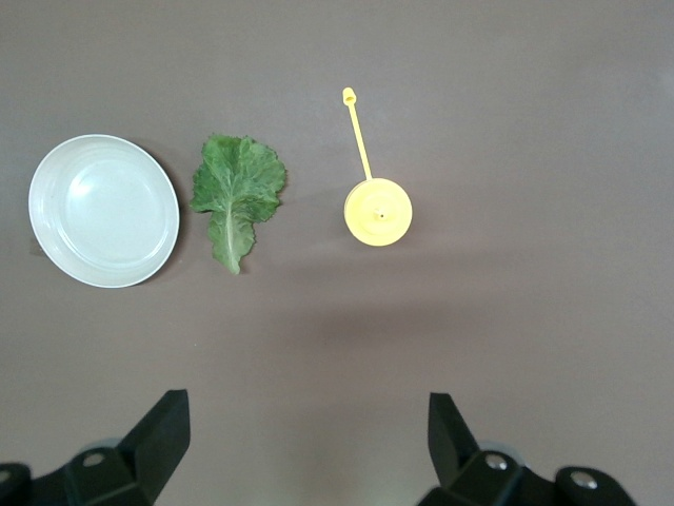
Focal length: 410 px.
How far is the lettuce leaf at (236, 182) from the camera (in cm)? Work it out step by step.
Actual size ~ 14.0 cm
Edges: (209, 238), (257, 142)
Size in the image = sqrt((257 - 209)**2 + (238 - 142)**2) = 107 px
Distance = focal length * actual size / size in the image = 410 * 14.0 / 107 = 53.6 cm
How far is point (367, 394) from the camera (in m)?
0.579
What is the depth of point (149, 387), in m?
0.590
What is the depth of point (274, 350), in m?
0.573
